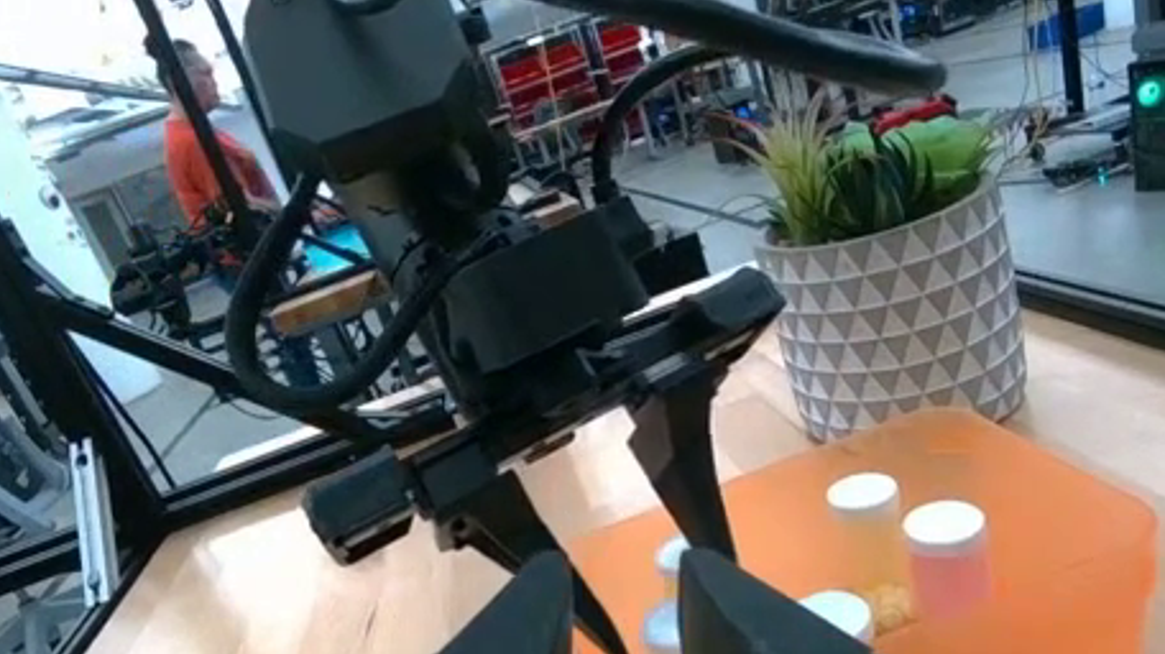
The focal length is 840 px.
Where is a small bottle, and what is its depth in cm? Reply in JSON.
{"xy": [946, 524], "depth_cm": 28.8}
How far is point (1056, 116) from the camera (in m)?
3.763
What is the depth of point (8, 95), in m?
3.662
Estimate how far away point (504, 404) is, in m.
0.275
